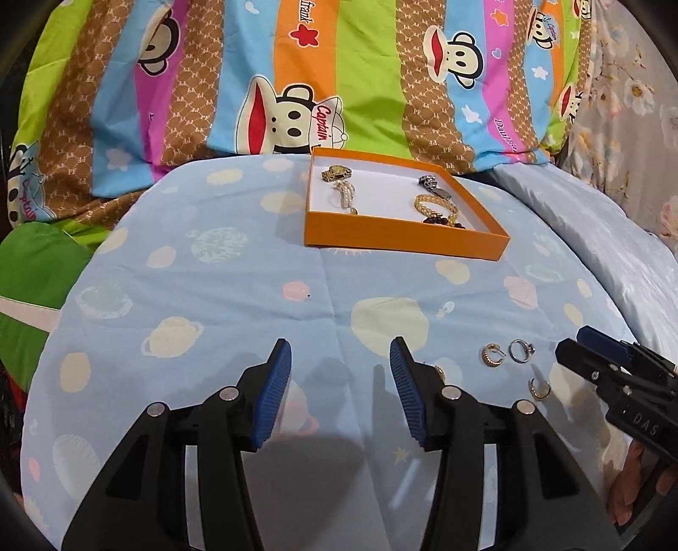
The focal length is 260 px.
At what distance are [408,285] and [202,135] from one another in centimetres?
44.7

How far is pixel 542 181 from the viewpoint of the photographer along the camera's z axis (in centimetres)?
45.5

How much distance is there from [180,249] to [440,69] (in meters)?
0.69

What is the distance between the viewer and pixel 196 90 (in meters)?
0.38

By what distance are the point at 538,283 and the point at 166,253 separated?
378mm

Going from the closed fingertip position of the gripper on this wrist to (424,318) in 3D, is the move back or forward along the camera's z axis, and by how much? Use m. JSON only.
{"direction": "forward", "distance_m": 0.048}

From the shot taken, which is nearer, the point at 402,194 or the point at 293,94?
the point at 402,194

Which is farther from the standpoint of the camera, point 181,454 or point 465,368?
point 465,368

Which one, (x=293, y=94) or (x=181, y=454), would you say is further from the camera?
(x=293, y=94)

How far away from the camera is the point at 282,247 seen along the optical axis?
0.22 m

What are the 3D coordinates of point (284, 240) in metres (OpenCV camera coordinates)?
(-0.048, -0.031, 0.224)

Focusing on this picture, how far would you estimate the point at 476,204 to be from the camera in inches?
11.25

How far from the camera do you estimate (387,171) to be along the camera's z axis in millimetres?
375

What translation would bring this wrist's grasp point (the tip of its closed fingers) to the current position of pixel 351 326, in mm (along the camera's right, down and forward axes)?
(8, -2, 37)

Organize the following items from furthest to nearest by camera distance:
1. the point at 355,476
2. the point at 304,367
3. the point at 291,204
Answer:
the point at 291,204
the point at 304,367
the point at 355,476

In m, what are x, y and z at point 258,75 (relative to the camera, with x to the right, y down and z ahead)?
(-0.146, -0.364, 0.354)

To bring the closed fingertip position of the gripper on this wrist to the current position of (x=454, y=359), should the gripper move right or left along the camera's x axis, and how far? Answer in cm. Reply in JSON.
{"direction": "right", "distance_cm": 7.7}

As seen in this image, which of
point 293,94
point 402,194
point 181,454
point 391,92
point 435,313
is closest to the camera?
point 181,454

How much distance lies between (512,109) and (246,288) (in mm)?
875

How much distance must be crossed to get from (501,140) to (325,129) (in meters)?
0.46

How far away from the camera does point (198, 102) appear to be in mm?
386

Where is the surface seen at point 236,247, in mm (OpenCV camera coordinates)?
(-88, -25, 211)

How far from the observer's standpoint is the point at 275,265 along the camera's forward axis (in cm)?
20.0

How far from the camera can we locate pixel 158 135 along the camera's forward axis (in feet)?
1.24

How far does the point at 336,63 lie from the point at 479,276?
0.50m

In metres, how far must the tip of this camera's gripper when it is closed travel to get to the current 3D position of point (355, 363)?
0.03

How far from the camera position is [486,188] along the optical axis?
42.8cm
